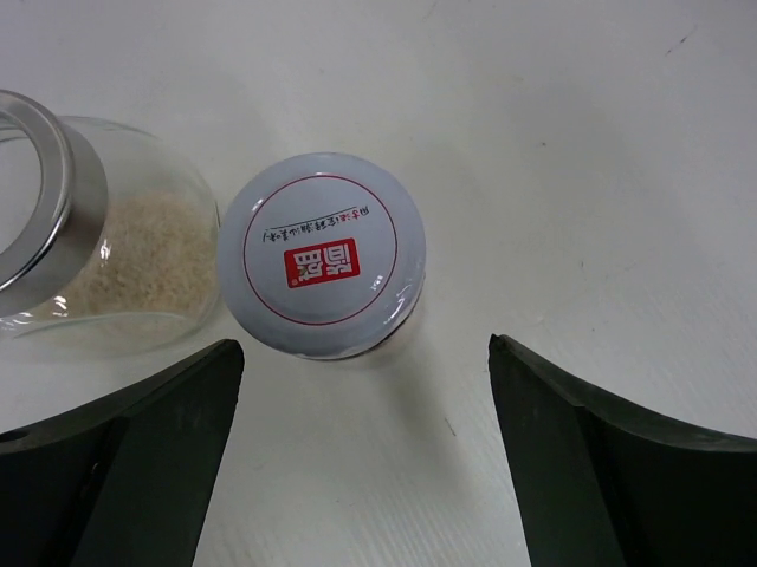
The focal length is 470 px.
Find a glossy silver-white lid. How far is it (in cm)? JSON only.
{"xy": [322, 241], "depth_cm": 13.3}
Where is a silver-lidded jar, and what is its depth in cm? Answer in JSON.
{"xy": [146, 271], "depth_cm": 21.9}
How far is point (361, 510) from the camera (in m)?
0.21
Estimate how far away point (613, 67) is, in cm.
24.2
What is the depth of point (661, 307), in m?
0.21
